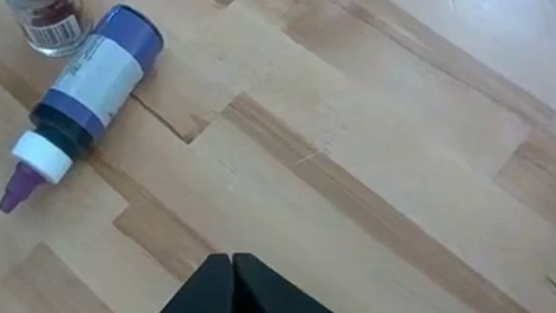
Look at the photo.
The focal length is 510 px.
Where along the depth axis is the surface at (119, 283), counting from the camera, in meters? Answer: about 0.238 meters
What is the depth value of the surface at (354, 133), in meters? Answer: about 0.282 meters
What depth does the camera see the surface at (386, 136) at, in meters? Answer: about 0.283 meters
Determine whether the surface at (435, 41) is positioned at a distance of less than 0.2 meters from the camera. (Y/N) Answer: N
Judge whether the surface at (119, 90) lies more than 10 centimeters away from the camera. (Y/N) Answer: Y
